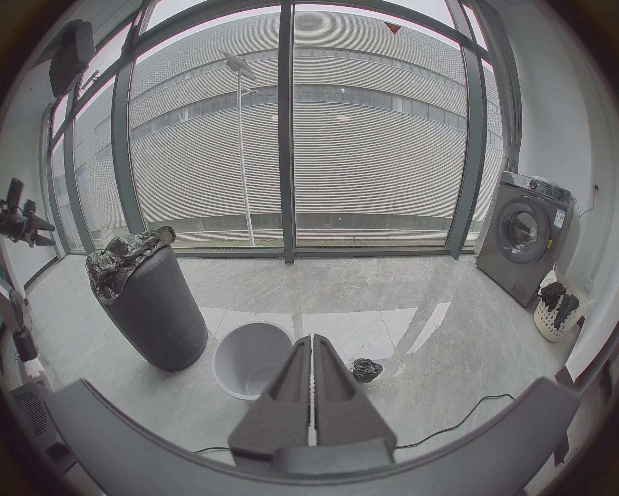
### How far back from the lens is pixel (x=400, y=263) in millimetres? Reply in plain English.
I'd estimate 328 mm.

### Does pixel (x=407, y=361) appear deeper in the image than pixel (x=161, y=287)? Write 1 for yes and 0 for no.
1

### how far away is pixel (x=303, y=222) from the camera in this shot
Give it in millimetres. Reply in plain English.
352 mm from the camera.

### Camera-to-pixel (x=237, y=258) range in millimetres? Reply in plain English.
It's about 351 mm away.

